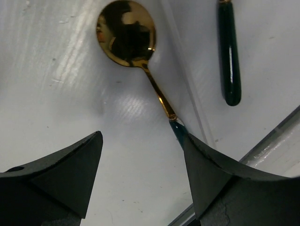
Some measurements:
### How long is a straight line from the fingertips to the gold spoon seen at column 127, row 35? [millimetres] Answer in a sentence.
It's 76 millimeters.

